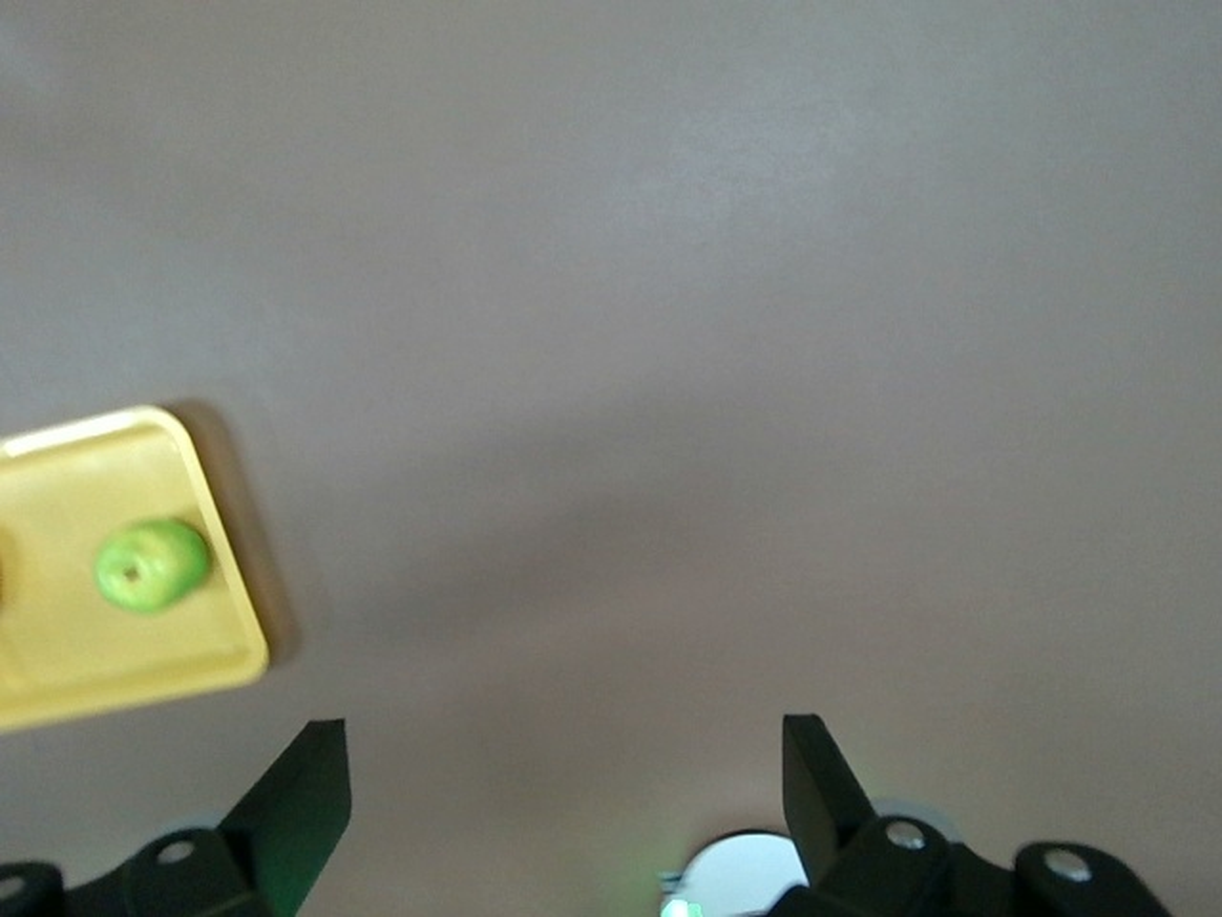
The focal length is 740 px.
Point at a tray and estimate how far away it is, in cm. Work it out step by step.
Position in the image: (77, 497)
Edge pixels: (82, 420), (138, 705)
Apparent size = sqrt((138 - 82)**2 + (705 - 420)**2) = 290 px
True size ~ 27.0 cm
Depth = focal length * true size / apparent size = 740 * 27.0 / 290 = 68.9 cm
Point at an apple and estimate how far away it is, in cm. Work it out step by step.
Position in the image: (155, 566)
Edge pixels: (126, 527), (175, 602)
Apparent size = sqrt((175 - 126)**2 + (602 - 527)**2) = 90 px
True size ~ 7.5 cm
Depth = focal length * true size / apparent size = 740 * 7.5 / 90 = 61.7 cm
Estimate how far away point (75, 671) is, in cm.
71.4
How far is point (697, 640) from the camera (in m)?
0.668
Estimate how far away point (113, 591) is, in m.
0.611
